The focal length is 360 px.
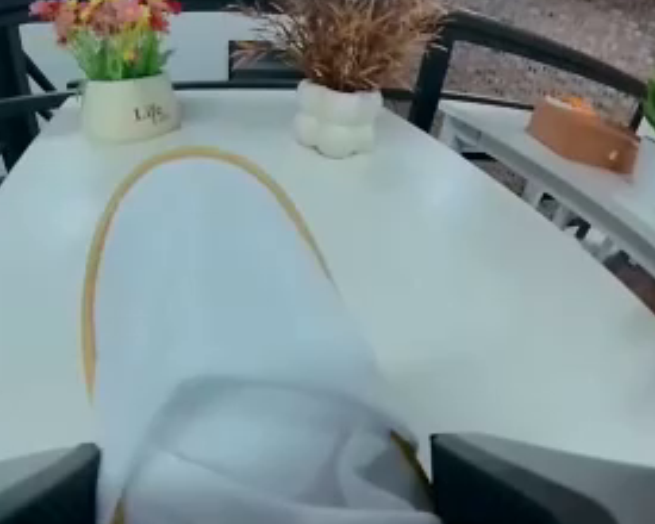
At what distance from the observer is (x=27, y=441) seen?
13.4cm

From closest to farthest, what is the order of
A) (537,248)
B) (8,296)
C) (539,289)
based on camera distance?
1. (8,296)
2. (539,289)
3. (537,248)

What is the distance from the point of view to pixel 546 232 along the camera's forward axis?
0.412 meters

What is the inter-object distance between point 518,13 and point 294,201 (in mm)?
6151

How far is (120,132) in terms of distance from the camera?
404 millimetres

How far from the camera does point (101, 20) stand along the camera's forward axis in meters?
0.322

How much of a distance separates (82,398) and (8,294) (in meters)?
0.118

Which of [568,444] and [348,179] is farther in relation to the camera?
[348,179]

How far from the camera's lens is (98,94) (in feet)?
1.227

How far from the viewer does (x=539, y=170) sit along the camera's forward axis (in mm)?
704

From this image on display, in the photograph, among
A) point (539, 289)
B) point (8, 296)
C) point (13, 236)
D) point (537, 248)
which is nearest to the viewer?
point (8, 296)

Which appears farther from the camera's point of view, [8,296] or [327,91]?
[327,91]

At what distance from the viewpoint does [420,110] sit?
110.3 cm

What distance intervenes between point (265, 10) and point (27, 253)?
2.391 ft

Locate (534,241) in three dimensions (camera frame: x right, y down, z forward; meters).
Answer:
(0.232, -0.022, 0.386)

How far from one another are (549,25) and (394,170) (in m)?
5.682

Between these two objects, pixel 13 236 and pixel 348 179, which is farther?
pixel 348 179

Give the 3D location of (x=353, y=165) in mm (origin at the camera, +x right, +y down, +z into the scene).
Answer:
(35, -123, 455)

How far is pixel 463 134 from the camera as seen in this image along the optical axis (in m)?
0.904

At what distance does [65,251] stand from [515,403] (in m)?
0.351

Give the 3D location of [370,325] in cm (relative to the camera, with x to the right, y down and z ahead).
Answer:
(3.0, 4.4, 24.9)

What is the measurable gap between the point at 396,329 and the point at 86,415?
7.93 inches

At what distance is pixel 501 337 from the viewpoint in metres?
0.262
